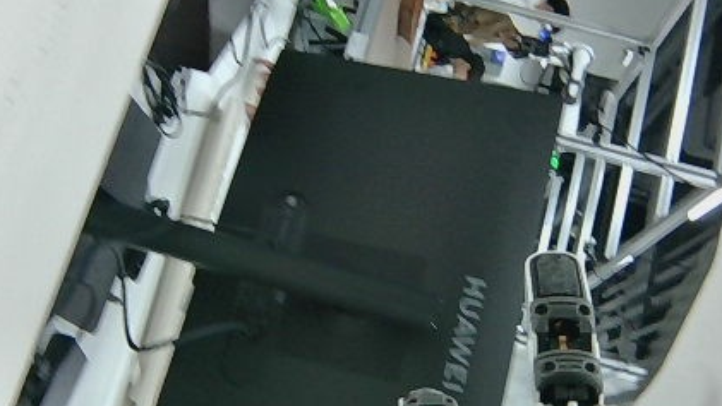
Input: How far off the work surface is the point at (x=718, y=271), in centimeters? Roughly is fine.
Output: 26
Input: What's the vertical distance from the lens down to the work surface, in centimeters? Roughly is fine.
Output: 23
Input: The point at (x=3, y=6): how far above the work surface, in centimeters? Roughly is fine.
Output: 0
